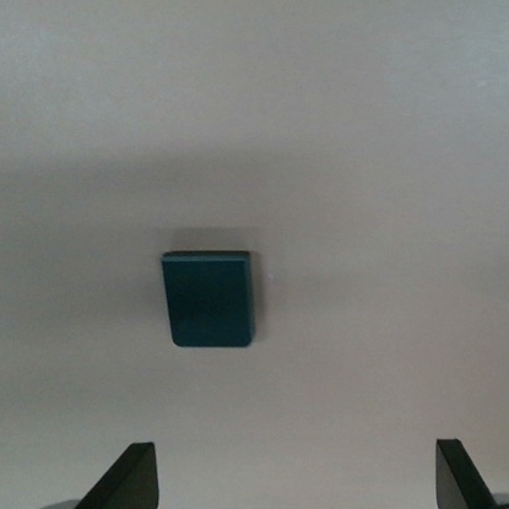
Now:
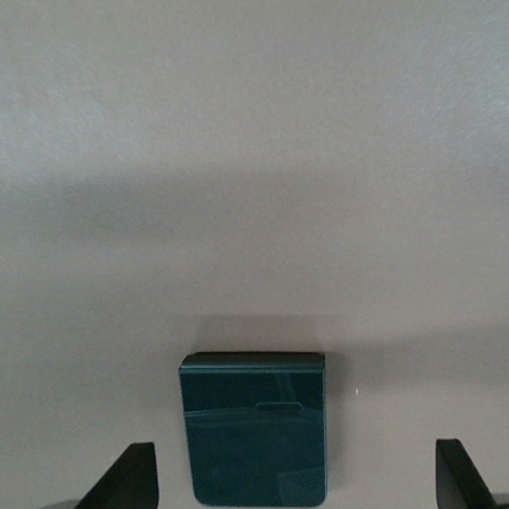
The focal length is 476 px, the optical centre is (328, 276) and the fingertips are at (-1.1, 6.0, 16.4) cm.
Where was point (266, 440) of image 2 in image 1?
[215, 304]
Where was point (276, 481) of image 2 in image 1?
[221, 330]
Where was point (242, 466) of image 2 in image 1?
[201, 320]
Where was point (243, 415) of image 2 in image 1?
[201, 288]
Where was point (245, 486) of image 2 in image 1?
[203, 333]
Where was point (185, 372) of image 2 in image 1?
[166, 260]
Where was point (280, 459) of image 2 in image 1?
[223, 316]
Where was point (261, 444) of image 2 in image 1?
[212, 307]
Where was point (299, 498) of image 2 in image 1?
[235, 342]
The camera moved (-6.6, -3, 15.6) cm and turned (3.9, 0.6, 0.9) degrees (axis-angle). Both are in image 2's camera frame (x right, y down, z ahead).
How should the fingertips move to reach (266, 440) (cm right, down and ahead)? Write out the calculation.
In image 1: (215, 304)
Lens distortion: small
Corrected for the turn = (215, 304) rotated by (-3.9, -0.6, -0.9) degrees = (210, 339)
Disparity in y = 339 - 440 = -101 px
Pixels from centre = 339 - 276 = 63 px
Depth = (focal length * move down - pixels from centre * move ahead) / disparity = (476 * (-3) - 63 * 15.6) / (-101) = (-1428 - 982.8) / (-101) = -2410.8 / (-101) = 23.9 cm
Right of the camera = (x - centre x) * depth / focal length = (266 - 328) * 23.9 / 476 = -3.1 cm
Down from the camera = (y - centre y) * depth / focal length = (440 - 276) * 23.9 / 476 = 8.2 cm
From the fingertips = (right, down, depth) - fingertips = (-3.1, 8.2, 23.9) - (-1.1, 6.0, 16.4) = (-2.0, 2.2, 7.5) cm
Between the fingers? no
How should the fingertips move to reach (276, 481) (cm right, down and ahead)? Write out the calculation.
In image 1: (221, 330)
Lens distortion: small
Corrected for the turn = (221, 330) rotated by (-3.9, -0.6, -0.9) degrees = (216, 365)
Disparity in y = 365 - 481 = -116 px
Pixels from centre = 365 - 276 = 89 px
Depth = (focal length * move down - pixels from centre * move ahead) / disparity = (476 * (-3) - 89 * 15.6) / (-116) = (-1428 - 1388.4) / (-116) = -2816.4 / (-116) = 24.3 cm
Right of the camera = (x - centre x) * depth / focal length = (276 - 328) * 24.3 / 476 = -2.7 cm
Down from the camera = (y - centre y) * depth / focal length = (481 - 276) * 24.3 / 476 = 10.5 cm
From the fingertips = (right, down, depth) - fingertips = (-2.7, 10.5, 24.3) - (-1.1, 6.0, 16.4) = (-1.6, 4.5, 7.9) cm
Between the fingers? no
